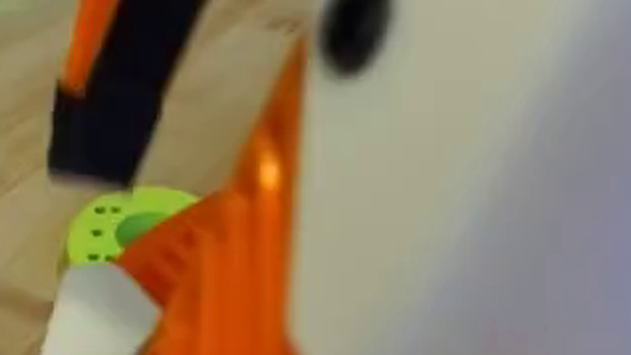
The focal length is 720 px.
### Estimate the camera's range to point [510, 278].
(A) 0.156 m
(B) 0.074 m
B

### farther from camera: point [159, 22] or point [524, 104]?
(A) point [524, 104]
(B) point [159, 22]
B

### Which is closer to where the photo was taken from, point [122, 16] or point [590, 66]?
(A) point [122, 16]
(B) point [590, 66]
B

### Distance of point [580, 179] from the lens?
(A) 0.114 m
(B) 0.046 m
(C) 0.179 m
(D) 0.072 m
D

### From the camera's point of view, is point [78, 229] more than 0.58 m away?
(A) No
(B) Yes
A

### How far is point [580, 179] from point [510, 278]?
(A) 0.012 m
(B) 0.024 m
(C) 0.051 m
A

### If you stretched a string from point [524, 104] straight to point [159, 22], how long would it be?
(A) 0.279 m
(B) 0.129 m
B

